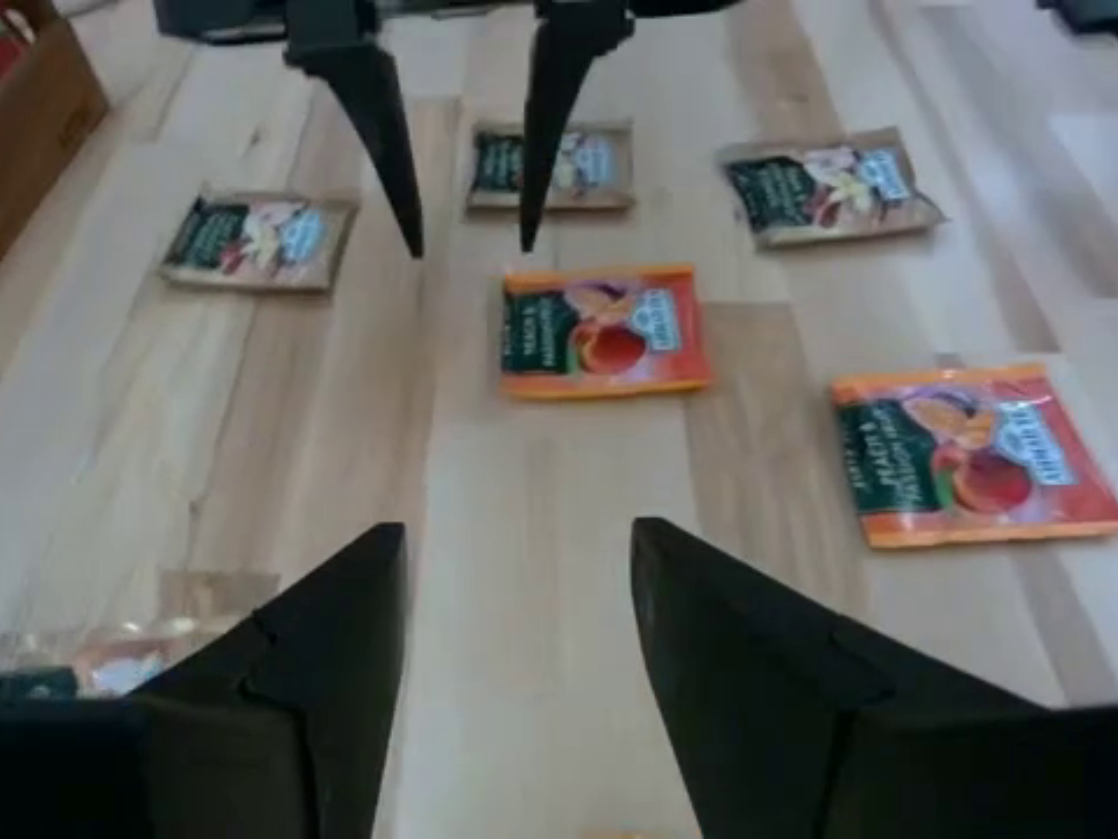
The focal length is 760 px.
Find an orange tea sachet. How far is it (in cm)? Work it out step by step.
Pixel: (970, 464)
Edge pixels: (846, 464), (1086, 448)
Size in pixels = sqrt((1086 - 846)**2 + (464 - 448)**2) = 241 px
Physical size ~ 7.5 cm
Depth = focal length * physical size / size in pixels = 760 * 7.5 / 241 = 23.7 cm
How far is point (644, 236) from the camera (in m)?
0.31
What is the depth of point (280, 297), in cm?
31.0
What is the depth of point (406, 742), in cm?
20.7
